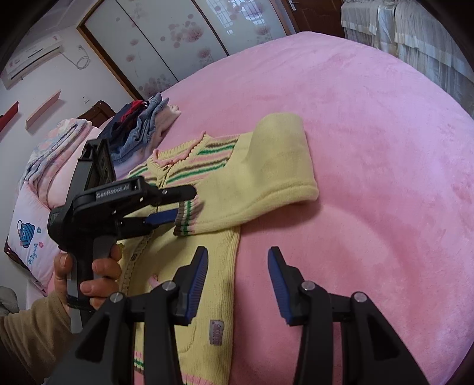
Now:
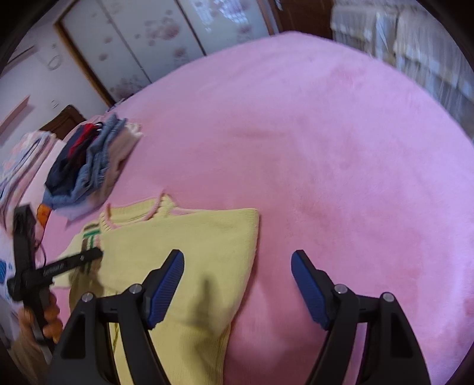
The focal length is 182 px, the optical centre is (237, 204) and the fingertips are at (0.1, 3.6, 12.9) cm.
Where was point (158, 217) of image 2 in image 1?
[197, 151]
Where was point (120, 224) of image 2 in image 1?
[167, 159]
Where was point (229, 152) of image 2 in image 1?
[251, 109]
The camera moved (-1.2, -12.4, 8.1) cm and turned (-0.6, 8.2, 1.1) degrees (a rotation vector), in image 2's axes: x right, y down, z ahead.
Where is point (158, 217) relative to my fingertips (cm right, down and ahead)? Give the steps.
Match in image 1: (197, 151)
Lens distortion: too large to triangulate
Estimated depth: about 21.7 cm
Right of the camera: about -10.2 cm
Down from the camera: about 1.7 cm
Offset = (right, down, depth) - fingertips = (-10.2, 1.7, 21.7) - (0.1, 3.6, 12.9) = (-10.3, -1.9, 8.8) cm
Between the fingers? no
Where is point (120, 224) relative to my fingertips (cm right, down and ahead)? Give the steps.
Match in image 1: (167, 159)
Lens distortion: too large to triangulate
Estimated depth: about 24.2 cm
Right of the camera: about -18.4 cm
Down from the camera: about 3.1 cm
Offset = (right, down, depth) - fingertips = (-18.4, 3.1, 24.2) - (0.1, 3.6, 12.9) = (-18.5, -0.5, 11.3) cm
Between the fingers? no
